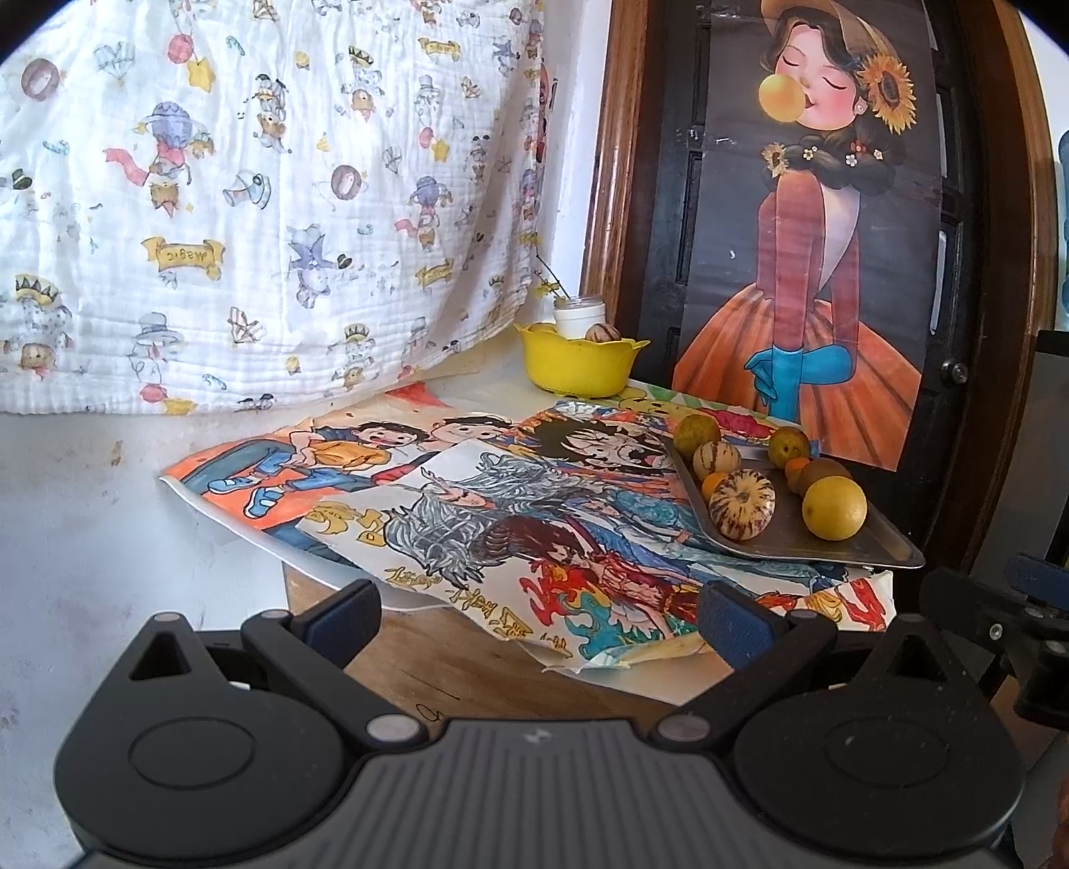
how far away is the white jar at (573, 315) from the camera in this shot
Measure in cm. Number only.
73.9
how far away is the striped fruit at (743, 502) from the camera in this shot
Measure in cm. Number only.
34.1
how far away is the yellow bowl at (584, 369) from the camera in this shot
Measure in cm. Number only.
73.6
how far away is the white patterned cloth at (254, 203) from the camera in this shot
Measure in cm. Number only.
30.8
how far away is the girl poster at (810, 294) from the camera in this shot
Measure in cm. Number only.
93.9
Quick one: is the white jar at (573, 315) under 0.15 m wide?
yes
